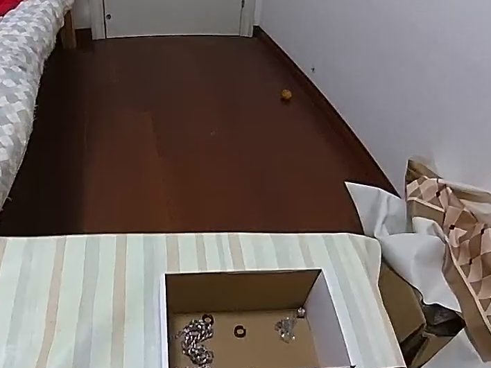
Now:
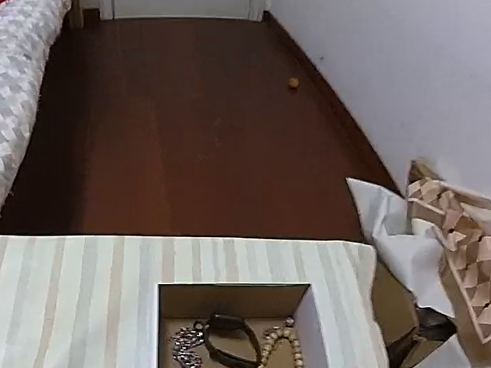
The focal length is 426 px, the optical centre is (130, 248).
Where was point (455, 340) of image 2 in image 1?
[464, 335]
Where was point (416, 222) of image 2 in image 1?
[417, 221]
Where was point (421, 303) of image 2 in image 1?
[427, 300]
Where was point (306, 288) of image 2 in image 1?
[317, 274]
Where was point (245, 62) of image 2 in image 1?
[237, 76]
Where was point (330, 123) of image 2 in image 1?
[325, 132]
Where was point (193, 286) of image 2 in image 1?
[201, 275]
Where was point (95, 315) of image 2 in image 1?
[99, 313]
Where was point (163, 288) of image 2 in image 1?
[170, 278]
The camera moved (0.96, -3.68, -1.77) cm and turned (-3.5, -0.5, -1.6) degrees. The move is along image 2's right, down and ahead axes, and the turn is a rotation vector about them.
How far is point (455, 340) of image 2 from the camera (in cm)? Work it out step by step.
Same point in image 1: (464, 335)
Lens distortion: too large to triangulate
Depth ≈ 69.1 cm
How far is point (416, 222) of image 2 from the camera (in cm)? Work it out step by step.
Same point in image 1: (417, 221)
Lens distortion: too large to triangulate
Depth ≈ 86.5 cm
